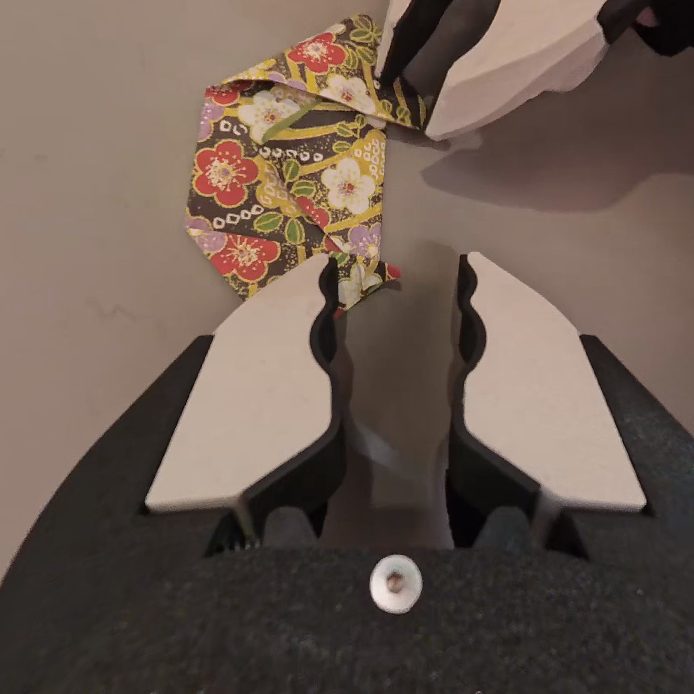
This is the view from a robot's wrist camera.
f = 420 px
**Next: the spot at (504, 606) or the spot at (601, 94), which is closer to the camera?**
The spot at (504, 606)

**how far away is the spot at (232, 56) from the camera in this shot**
0.146 metres

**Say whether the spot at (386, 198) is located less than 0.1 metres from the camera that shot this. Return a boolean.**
False

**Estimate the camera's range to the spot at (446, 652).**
0.047 metres

